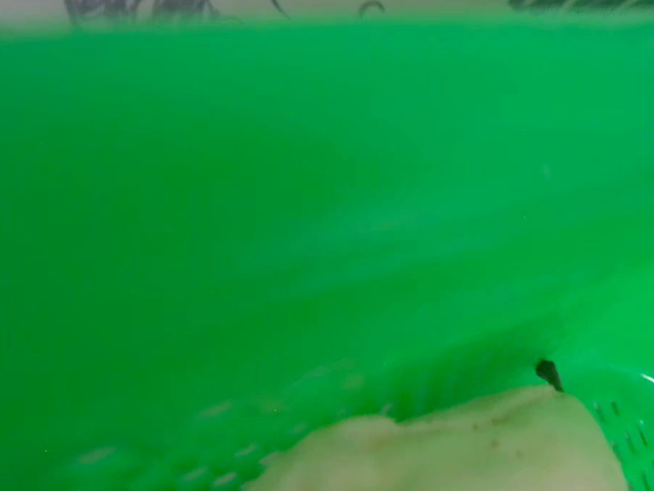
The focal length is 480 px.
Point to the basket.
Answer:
(423, 200)

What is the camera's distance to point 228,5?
0.113m

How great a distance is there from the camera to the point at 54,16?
0.433 feet

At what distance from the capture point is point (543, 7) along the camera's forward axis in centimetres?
8.9

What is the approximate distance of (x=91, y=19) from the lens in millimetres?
129
